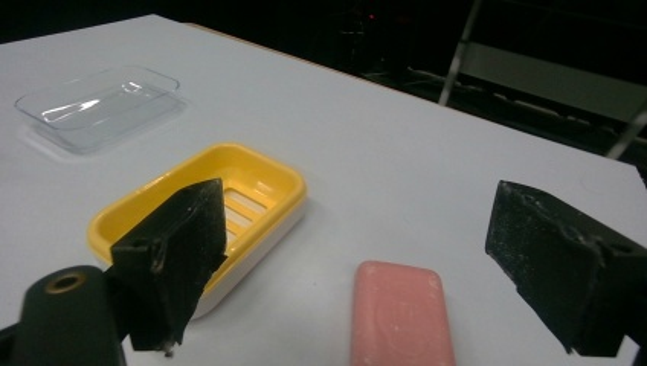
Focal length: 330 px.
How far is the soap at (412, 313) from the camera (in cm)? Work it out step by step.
Actual size ≈ 5.3 cm
Edge pixels: (353, 313), (446, 313)
Size in pixels = 446 - 353 = 93 px
Distance from the camera = focal length · actual size / size in pixels = 330 · 5.3 / 93 = 18.8 cm
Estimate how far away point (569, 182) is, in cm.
34.5
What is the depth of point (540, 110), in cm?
190.8
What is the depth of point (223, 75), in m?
0.464
